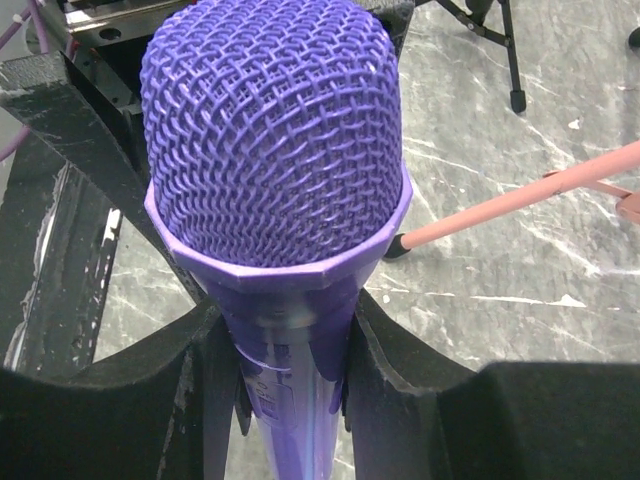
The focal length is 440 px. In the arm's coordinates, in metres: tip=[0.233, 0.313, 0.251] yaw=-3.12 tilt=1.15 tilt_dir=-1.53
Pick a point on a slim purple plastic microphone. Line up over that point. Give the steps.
Slim purple plastic microphone: pixel (279, 194)
Going straight down, the gripper lands at: (293, 292)
Error right in the image ≈ 0.003 m
Error up in the image ≈ 0.004 m
Image right, in the arm's axes = (cos(yaw), sin(yaw)) = (cos(-3.12), sin(-3.12)) = (-1.000, -0.022)
Image up, in the arm's axes = (-sin(yaw), cos(yaw)) = (0.022, -1.000)
Move = error right × image right + error up × image up = 0.003 × (-1.000, -0.022) + 0.004 × (0.022, -1.000) = (-0.003, -0.004) m
New position = tip + move = (0.233, 0.313) + (-0.003, -0.004) = (0.230, 0.309) m
Distance to move = √((-0.003)² + (-0.004)²) = 0.005 m
Lined up already (within 0.02 m)? 0.005 < 0.02, so yes
